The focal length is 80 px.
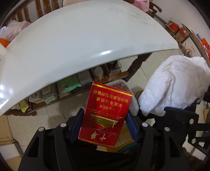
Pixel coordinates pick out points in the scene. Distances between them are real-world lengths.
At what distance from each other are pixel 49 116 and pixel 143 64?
1028 millimetres

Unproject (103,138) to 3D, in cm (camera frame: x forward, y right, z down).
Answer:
(9.3, -0.1, 6.6)

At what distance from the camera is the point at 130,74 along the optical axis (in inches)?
20.00

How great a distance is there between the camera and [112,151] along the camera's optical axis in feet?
1.109

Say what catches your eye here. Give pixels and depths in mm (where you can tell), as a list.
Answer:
- bench [79, 43]: 137 mm
- red cigarette pack [107, 115]: 96 mm
- crumpled white tissue wad [174, 85]

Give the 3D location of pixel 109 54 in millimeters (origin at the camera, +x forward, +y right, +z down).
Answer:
(137, 10, -61)

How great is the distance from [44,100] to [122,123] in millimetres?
467

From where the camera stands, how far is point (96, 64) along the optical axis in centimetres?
13.5

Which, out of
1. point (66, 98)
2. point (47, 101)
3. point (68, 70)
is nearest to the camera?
point (68, 70)

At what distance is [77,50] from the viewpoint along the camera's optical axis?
0.133 metres

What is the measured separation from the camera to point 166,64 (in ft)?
0.395

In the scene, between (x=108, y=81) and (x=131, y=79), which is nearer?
(x=108, y=81)

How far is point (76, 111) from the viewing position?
591 mm

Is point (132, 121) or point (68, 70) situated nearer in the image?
point (132, 121)

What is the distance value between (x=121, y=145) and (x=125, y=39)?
0.461 m

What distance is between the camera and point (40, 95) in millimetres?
360

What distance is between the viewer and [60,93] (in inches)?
16.73

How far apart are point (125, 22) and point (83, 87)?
1.247ft
